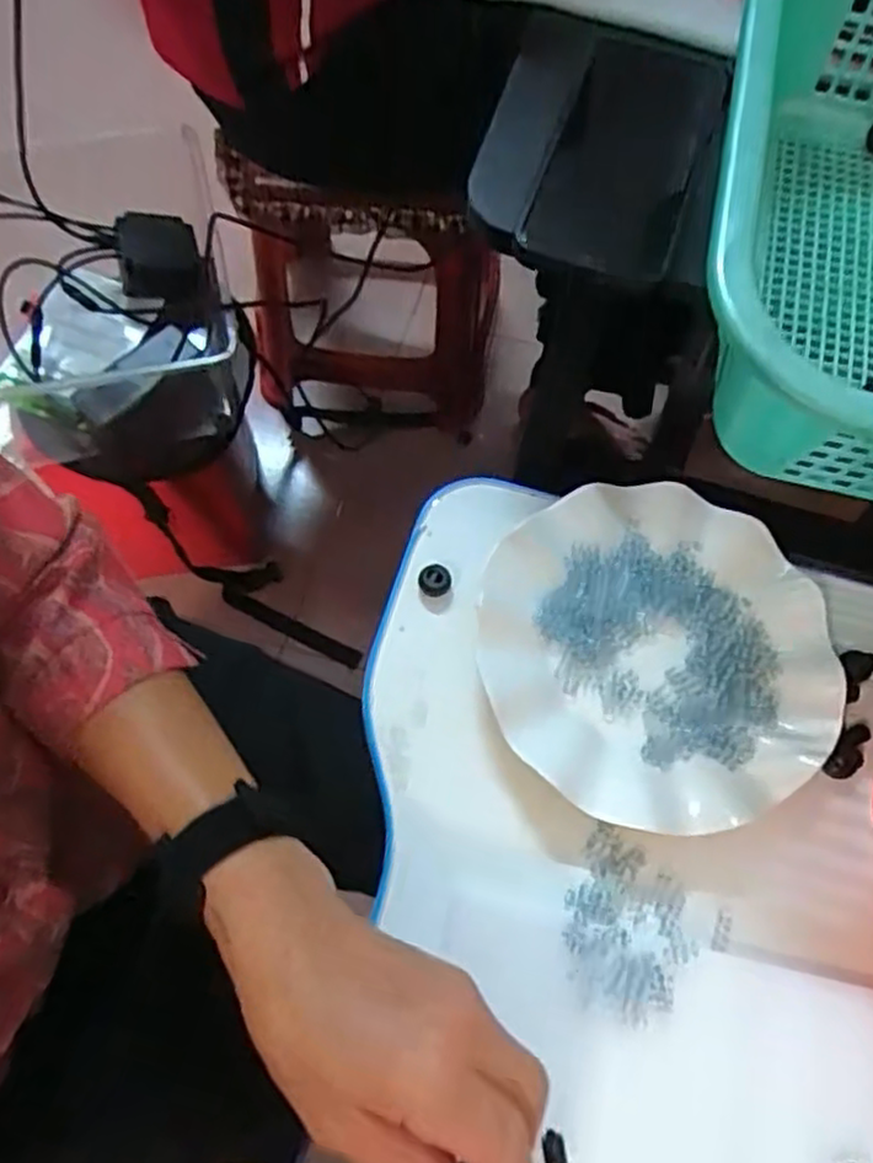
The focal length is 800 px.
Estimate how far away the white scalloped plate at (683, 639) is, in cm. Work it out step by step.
Edge pixels: (475, 659), (839, 659)
Real span ≈ 18.9 cm
Span in pixels = 839 - 475 = 364 px
Depth = focal length × real span / span in pixels = 800 × 18.9 / 364 = 41.5 cm
